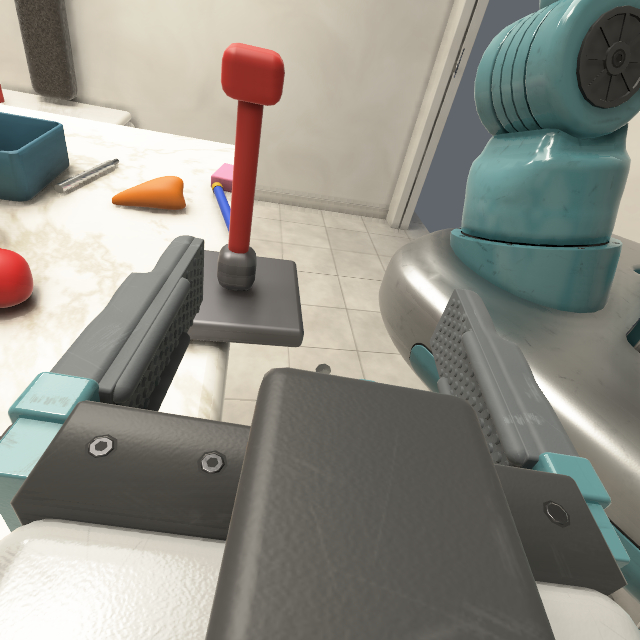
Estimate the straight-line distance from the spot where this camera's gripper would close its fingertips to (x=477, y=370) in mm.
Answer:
64

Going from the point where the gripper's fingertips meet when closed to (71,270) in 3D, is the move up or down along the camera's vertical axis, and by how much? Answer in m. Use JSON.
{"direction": "up", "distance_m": 0.031}

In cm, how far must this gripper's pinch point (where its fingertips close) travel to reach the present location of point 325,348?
153.7

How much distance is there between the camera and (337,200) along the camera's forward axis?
111.72 inches

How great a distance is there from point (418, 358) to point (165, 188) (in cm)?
32.1

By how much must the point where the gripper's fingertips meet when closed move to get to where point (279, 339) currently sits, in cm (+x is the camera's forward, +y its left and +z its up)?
(14.5, 3.3, -2.5)

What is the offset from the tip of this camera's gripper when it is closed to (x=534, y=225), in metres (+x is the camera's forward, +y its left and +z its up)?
(0.185, -0.181, 0.070)

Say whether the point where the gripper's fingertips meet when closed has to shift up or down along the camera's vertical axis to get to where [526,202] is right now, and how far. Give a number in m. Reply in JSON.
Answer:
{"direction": "up", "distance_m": 0.090}

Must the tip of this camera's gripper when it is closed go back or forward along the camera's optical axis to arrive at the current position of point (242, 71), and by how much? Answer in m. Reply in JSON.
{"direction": "forward", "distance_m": 0.067}

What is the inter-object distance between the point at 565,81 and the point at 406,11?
244.5cm

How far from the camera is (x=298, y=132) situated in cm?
253.2

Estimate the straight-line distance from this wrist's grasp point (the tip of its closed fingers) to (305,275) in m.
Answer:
1.975

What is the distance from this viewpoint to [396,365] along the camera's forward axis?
5.558 ft

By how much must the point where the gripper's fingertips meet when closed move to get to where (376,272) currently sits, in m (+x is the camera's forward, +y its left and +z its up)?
(2.140, -0.321, 0.261)

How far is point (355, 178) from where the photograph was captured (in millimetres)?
2753

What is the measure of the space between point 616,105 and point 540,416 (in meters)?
0.339

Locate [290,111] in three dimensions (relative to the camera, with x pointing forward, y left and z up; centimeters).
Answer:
(245.3, 18.0, 127.3)

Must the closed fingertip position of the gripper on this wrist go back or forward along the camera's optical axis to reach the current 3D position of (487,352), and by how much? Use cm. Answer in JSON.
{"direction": "back", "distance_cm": 3.4}

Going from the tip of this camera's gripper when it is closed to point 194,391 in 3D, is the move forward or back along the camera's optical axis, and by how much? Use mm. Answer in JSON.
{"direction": "forward", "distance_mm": 103}

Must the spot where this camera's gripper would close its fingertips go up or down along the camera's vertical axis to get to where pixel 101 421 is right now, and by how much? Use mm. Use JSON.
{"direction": "down", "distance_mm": 27}
